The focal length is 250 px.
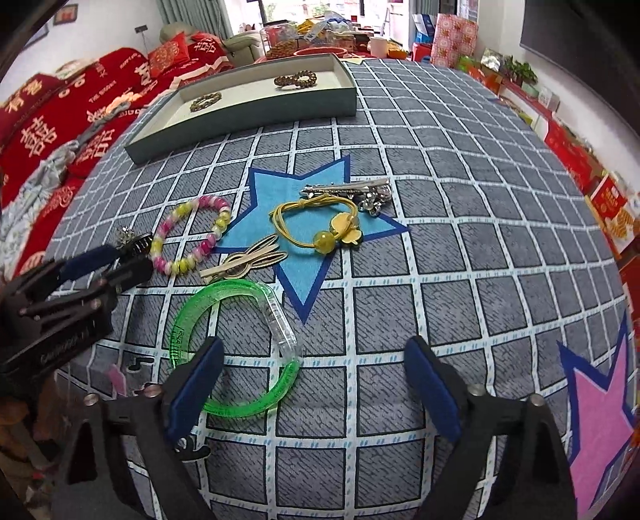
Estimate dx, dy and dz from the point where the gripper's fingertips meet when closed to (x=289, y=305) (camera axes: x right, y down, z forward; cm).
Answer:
(-1.5, -1.9, 0.6)

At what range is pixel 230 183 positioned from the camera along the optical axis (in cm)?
19.0

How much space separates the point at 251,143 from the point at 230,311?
0.562ft

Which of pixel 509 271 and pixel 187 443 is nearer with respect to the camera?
pixel 187 443

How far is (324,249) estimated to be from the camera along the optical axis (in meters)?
0.143

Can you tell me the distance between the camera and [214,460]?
0.312 feet

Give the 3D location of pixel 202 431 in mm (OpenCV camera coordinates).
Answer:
(-60, 86, 103)

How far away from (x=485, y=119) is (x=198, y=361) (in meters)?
0.400

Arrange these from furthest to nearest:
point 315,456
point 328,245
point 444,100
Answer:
point 444,100
point 328,245
point 315,456

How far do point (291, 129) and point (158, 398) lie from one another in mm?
250

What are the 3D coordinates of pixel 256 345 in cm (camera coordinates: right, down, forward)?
(-3.0, 3.9, 12.7)

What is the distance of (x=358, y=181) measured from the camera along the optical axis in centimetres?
17.5

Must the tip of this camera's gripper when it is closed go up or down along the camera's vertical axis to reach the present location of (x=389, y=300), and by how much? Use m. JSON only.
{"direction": "up", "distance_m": 0.022}

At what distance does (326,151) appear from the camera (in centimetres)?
19.7

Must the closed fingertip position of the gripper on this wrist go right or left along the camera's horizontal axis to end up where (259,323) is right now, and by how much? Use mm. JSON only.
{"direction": "left", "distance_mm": 31}

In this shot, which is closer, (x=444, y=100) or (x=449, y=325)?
(x=449, y=325)

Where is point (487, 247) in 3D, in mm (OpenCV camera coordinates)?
(121, -18, 139)

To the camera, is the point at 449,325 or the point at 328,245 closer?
the point at 449,325

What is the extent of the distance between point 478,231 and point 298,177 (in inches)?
5.60

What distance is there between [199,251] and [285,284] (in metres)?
0.066

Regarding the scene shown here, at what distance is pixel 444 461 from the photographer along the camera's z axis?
0.084 metres

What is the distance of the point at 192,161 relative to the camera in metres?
0.218

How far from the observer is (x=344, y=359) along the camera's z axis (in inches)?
4.65

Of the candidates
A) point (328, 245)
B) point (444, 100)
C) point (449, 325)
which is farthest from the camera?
point (444, 100)

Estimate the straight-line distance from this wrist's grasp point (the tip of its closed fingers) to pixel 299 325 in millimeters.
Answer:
12

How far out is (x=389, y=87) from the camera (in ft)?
0.882

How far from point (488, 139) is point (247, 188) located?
0.887 ft
